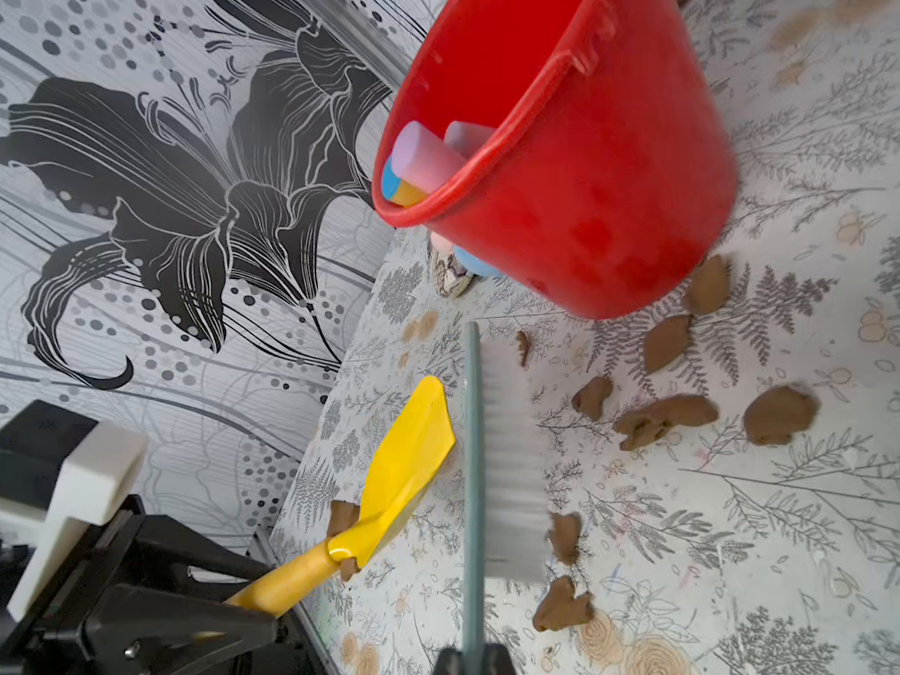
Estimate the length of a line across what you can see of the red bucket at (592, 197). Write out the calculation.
Real size ≈ 24.6 cm
Edges: (419, 52), (732, 204)
Apparent size = √((732 - 419)² + (204 - 52)²) = 348 px
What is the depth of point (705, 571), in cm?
25.6
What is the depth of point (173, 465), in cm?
70.2
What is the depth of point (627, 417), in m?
0.302
